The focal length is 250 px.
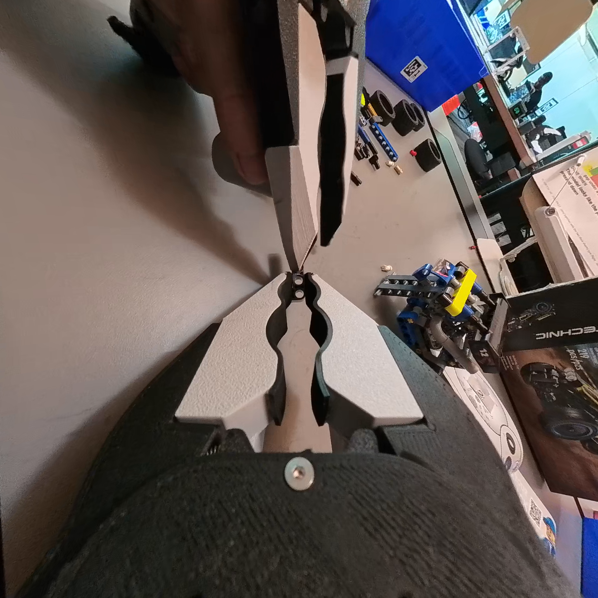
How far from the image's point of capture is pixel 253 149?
11.1cm

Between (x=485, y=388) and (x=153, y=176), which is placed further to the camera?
(x=485, y=388)

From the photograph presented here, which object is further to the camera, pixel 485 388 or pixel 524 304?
pixel 524 304

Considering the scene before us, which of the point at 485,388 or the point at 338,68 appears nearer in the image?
the point at 338,68

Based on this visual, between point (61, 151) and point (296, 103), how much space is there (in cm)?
10.4

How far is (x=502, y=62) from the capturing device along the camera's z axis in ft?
5.438

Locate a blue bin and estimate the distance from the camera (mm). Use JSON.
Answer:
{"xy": [420, 42], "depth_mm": 377}

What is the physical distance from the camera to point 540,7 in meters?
1.262

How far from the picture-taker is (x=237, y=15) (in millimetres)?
89

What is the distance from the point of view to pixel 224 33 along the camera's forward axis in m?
0.091

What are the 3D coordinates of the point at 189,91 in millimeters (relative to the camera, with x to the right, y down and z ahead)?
(-71, -134, 161)

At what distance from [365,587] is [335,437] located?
0.122 metres

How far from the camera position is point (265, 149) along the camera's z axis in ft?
0.343

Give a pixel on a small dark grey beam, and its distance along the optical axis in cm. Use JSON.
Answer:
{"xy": [298, 289], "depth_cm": 14.3}

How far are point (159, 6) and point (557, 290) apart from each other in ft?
1.408

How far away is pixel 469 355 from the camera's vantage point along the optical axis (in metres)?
0.195

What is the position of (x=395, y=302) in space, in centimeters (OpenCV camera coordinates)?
(9.1, 0.4, 23.8)

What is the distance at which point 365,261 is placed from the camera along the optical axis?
0.228m

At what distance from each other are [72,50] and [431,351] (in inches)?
12.58
